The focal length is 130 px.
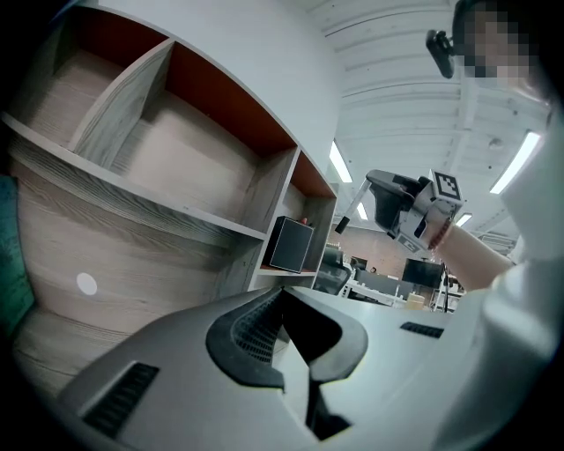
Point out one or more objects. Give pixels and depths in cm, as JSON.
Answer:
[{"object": "pot", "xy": [291, 244], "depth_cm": 29.9}]

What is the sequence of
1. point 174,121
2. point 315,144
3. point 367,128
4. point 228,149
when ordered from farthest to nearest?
point 367,128 > point 315,144 > point 228,149 > point 174,121

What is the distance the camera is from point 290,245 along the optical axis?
29.8 centimetres

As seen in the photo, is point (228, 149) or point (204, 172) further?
point (228, 149)

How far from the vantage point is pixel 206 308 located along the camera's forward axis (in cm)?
6.4

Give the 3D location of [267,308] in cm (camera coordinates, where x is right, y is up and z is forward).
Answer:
(-0.9, -6.0, 8.3)

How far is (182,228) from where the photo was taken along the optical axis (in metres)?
0.233

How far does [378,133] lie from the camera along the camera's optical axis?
4.541ft

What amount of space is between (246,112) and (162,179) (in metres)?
0.208

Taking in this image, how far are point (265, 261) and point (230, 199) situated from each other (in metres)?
0.172

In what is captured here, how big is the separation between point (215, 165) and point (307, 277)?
42.1 centimetres

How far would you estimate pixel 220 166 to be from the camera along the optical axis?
282 millimetres

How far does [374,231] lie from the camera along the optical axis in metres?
4.073

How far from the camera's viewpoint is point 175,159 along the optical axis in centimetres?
21.2

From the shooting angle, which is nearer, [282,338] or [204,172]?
[204,172]

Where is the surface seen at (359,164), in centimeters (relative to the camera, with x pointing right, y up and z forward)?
(145.4, 109.6, 213.6)

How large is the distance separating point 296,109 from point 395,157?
7.351 ft

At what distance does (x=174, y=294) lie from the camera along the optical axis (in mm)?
234
